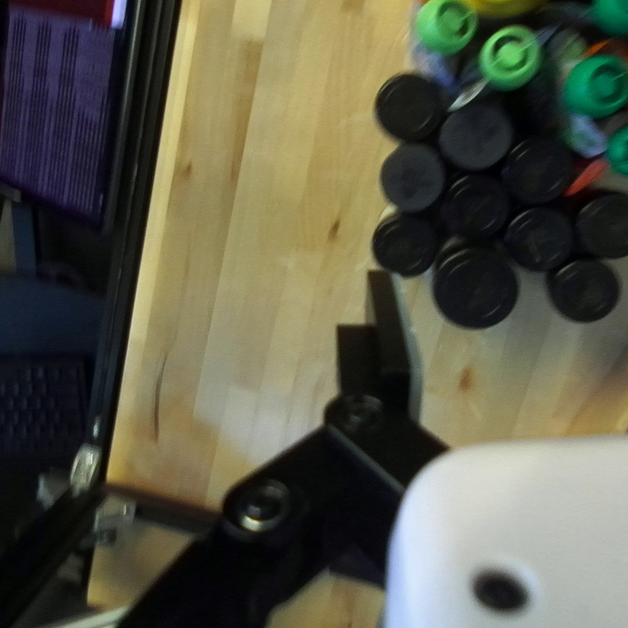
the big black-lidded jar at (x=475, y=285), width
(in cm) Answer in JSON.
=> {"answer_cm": 5.5}
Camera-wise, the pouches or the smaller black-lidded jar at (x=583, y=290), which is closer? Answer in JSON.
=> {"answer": "pouches"}
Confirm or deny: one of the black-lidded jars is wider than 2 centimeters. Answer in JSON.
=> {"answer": true}
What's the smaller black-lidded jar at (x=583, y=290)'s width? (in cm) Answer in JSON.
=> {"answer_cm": 4.4}
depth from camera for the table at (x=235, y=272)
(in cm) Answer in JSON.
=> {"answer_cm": 56.9}
